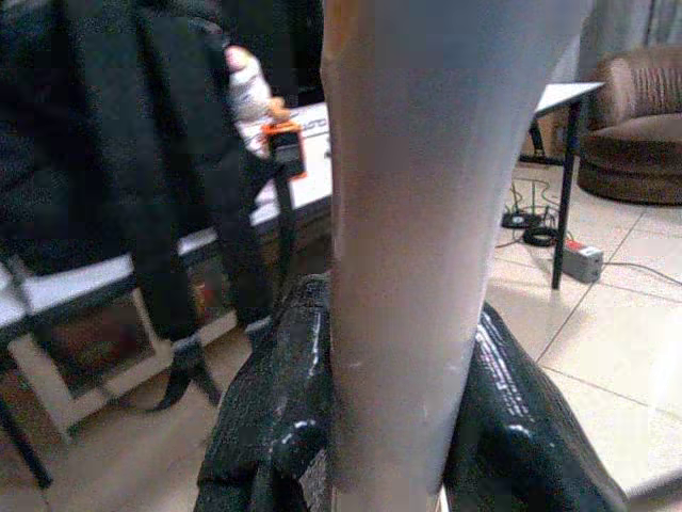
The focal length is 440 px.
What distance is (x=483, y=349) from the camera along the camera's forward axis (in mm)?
66

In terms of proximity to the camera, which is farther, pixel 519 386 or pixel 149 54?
pixel 149 54

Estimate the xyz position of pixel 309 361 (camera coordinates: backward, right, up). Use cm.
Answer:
(-6.5, -0.5, -1.6)

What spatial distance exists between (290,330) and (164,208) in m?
0.330

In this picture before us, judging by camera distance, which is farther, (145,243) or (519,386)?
(145,243)

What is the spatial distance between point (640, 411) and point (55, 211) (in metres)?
1.142

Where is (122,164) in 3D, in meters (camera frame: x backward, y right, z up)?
(-0.336, -0.172, 0.071)

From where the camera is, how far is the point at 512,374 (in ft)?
0.206

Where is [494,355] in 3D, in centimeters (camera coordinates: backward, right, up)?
(-6.5, 2.2, -1.5)

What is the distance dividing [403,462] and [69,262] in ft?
1.493

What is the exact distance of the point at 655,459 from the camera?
2.813ft

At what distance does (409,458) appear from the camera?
63 mm

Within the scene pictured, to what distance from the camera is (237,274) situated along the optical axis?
41.5 centimetres

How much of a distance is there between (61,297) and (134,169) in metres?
0.155

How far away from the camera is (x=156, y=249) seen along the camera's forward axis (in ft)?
1.184

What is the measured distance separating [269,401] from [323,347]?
1.1 cm

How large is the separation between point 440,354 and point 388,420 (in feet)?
0.043

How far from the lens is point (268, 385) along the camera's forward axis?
62 millimetres

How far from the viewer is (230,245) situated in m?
0.403

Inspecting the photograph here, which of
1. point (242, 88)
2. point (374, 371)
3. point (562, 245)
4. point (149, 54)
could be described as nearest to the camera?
point (374, 371)

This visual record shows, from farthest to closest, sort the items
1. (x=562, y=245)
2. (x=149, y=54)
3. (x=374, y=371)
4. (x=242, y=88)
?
(x=562, y=245) → (x=242, y=88) → (x=149, y=54) → (x=374, y=371)

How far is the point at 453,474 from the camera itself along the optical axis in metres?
0.065

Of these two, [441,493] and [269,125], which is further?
[269,125]
